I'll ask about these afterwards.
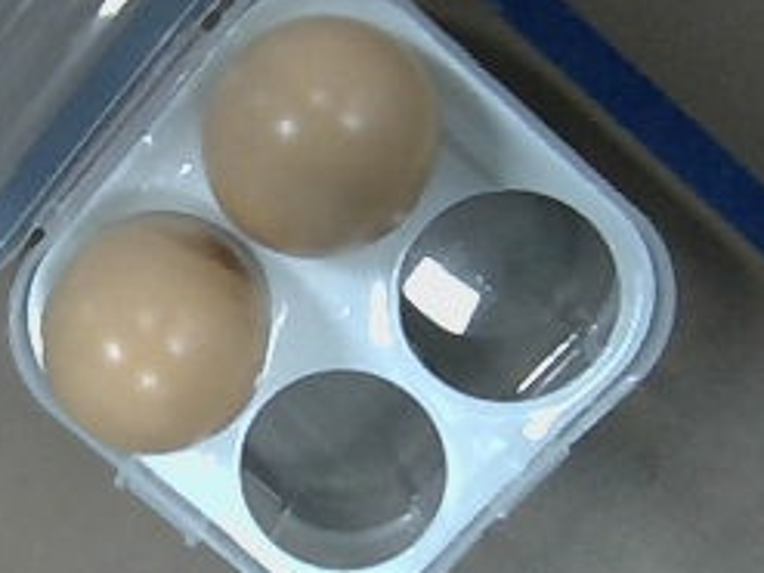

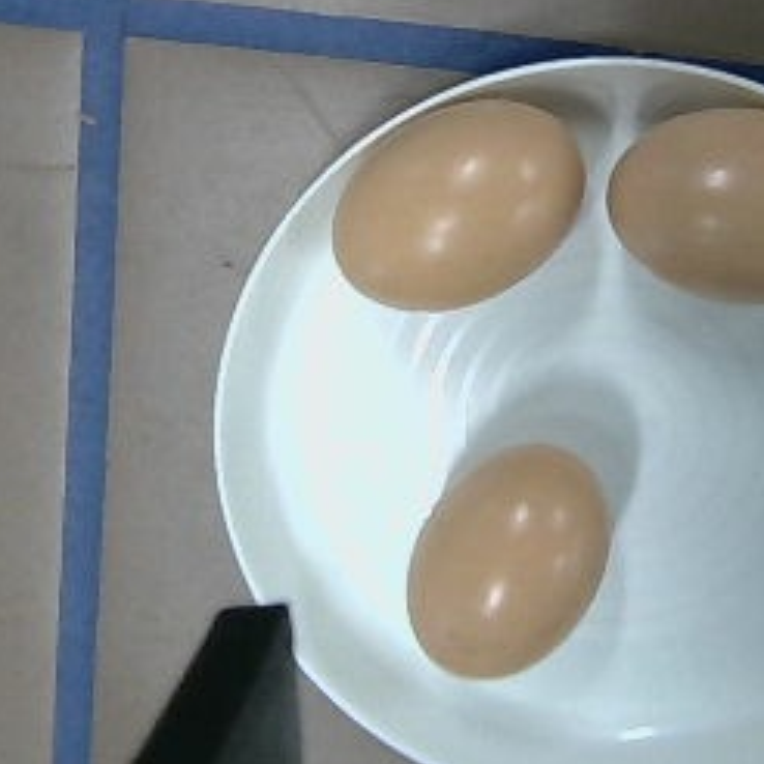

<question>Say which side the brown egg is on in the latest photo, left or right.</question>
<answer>Right.</answer>
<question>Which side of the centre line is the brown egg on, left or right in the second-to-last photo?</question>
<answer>Left.</answer>
